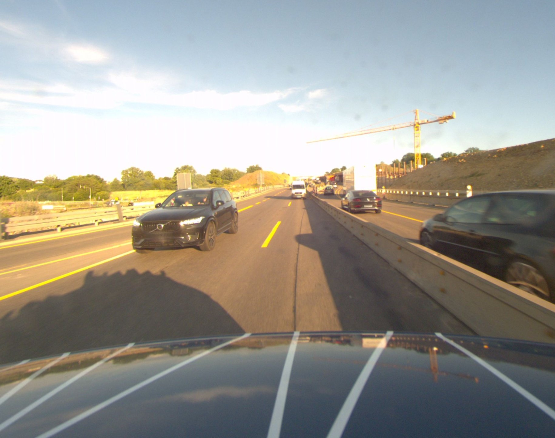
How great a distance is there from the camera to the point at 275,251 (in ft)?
25.7

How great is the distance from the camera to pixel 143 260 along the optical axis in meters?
7.60

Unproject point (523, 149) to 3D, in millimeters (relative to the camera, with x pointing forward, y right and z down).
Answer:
(23551, 23025, -6431)

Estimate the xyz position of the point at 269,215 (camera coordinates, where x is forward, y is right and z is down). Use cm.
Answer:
(1831, -44, -29)

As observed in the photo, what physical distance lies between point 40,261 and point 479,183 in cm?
2959

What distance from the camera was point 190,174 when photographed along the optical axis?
25748 mm

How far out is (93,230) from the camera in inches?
560

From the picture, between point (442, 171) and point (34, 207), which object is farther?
point (442, 171)

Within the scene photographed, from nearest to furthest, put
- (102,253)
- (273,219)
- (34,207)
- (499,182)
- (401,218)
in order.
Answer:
(102,253)
(401,218)
(273,219)
(34,207)
(499,182)

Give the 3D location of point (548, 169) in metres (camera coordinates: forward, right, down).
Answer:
(18.25, 19.66, -3.53)

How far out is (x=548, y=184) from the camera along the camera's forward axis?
17.0 m

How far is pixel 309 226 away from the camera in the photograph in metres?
12.3

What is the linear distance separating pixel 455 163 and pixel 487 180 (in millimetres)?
10075

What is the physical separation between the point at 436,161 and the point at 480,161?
42.7 feet

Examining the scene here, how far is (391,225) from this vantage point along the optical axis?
11.4 meters

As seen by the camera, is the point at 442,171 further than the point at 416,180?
No

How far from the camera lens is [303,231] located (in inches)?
430

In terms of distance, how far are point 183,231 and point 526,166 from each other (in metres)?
26.8

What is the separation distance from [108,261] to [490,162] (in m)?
32.2

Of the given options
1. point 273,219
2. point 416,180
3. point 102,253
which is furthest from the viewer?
point 416,180

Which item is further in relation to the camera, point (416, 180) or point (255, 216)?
point (416, 180)

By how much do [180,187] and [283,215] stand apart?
41.4ft

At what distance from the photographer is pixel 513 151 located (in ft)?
81.9
